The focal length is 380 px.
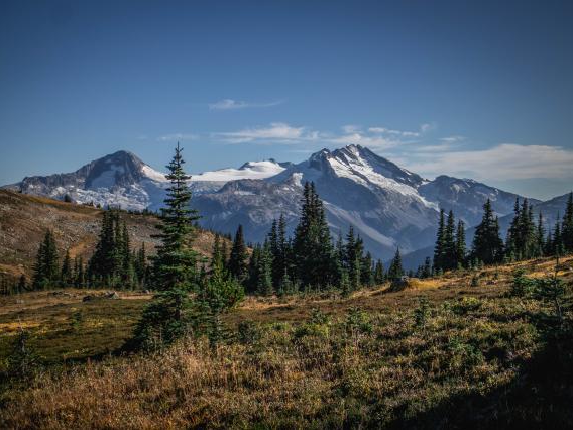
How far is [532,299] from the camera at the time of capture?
17389 millimetres

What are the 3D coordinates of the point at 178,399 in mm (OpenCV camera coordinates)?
(-2424, 4113, 8283)

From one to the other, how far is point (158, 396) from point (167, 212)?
47.0 ft

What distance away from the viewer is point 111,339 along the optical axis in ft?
98.3

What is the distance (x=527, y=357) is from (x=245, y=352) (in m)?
7.59

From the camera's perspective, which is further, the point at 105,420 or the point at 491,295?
the point at 491,295

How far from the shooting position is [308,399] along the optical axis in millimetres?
7726

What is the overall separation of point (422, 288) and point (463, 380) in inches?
1269

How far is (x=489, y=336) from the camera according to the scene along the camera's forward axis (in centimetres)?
1103

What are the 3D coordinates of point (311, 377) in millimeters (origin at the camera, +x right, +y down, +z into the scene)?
(600, 4006, 9299)

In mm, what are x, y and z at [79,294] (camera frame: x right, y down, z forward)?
(-40879, 15676, 72459)

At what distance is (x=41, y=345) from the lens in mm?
29042

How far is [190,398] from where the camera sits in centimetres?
817

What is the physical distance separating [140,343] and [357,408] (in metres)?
16.5

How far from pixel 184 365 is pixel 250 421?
11.7 feet

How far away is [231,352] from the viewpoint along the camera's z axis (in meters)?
11.9

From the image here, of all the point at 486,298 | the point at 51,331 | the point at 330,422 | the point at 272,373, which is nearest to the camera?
the point at 330,422

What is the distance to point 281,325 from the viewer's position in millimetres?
20483

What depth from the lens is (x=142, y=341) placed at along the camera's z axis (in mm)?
19850

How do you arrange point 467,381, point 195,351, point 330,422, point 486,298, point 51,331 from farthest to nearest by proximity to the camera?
point 51,331 > point 486,298 > point 195,351 > point 467,381 > point 330,422

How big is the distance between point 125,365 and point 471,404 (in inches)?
369

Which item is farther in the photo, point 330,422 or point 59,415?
point 59,415

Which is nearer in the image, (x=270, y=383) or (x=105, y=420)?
(x=105, y=420)
